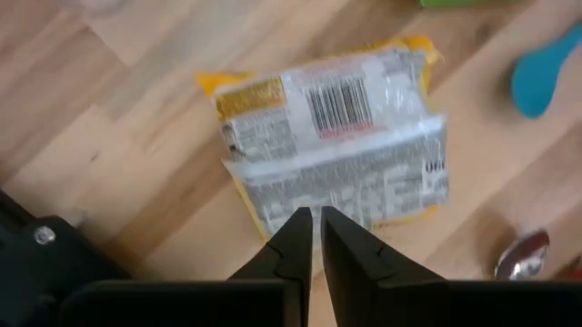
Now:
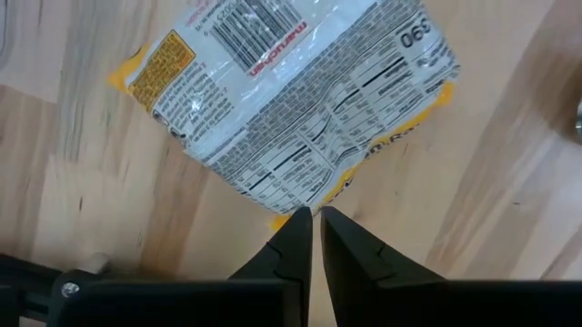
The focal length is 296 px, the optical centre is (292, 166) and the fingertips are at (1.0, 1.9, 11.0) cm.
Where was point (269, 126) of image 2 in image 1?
[314, 179]
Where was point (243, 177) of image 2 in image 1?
[271, 206]
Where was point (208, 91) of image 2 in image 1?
[283, 132]
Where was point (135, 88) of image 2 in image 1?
[222, 99]
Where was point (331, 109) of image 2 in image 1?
[361, 187]
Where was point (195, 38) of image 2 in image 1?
[292, 91]
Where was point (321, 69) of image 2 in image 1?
[371, 158]
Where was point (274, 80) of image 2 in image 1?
[335, 150]
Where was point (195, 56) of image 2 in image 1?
[286, 104]
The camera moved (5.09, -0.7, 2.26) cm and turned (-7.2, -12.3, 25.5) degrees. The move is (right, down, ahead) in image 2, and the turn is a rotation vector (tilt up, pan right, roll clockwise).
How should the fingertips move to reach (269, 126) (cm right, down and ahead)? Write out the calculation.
Same point in image 1: (314, 179)
Lens distortion: small
Without the rotation = (314, 179) rotated by (7.2, 12.3, -25.5) degrees = (373, 117)
Parallax in x = 373 - 269 = 104 px
Pixels from centre = 373 - 292 = 81 px
Depth = (focal length · move right - pixels from centre · move ahead) / parallax = (296 · 5.09 - 81 · 2.26) / 104 = (1506.64 - 183.06) / 104 = 1323.58 / 104 = 12.7 cm
Right of the camera = (x - centre x) · depth / focal length = (269 - 292) · 12.7 / 296 = -1.0 cm
Down from the camera = (y - centre y) · depth / focal length = (126 - 166) · 12.7 / 296 = -1.7 cm
From the fingertips = (right, down, depth) - fingertips = (-1.0, -1.7, 12.7) - (1.0, 1.9, 11.0) = (-2.0, -3.6, 1.7) cm
Would closing now pinch that exact spot? no
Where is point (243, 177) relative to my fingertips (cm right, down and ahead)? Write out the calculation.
Same point in image 1: (271, 206)
Lens distortion: small
Without the rotation = (271, 206) rotated by (7.2, 12.3, -25.5) degrees = (344, 161)
Parallax in x = 344 - 243 = 101 px
Pixels from centre = 344 - 292 = 52 px
Depth = (focal length · move right - pixels from centre · move ahead) / parallax = (296 · 5.09 - 52 · 2.26) / 101 = (1506.64 - 117.52) / 101 = 1389.12 / 101 = 13.8 cm
Right of the camera = (x - centre x) · depth / focal length = (243 - 292) · 13.8 / 296 = -2.3 cm
Down from the camera = (y - centre y) · depth / focal length = (177 - 166) · 13.8 / 296 = 0.5 cm
From the fingertips = (right, down, depth) - fingertips = (-2.3, 0.5, 13.8) - (1.0, 1.9, 11.0) = (-3.3, -1.4, 2.8) cm
Would closing now pinch that exact spot? no
